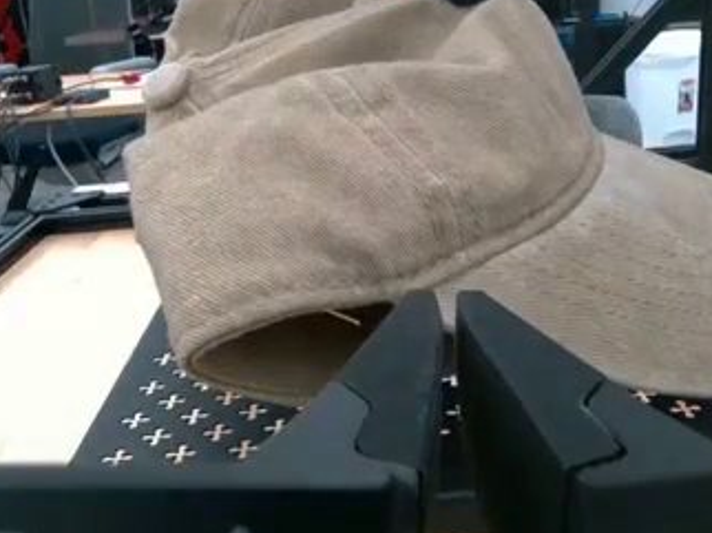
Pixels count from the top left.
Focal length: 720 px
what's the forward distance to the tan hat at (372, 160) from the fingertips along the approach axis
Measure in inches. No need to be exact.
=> 3in
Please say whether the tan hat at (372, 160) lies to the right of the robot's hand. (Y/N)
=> N
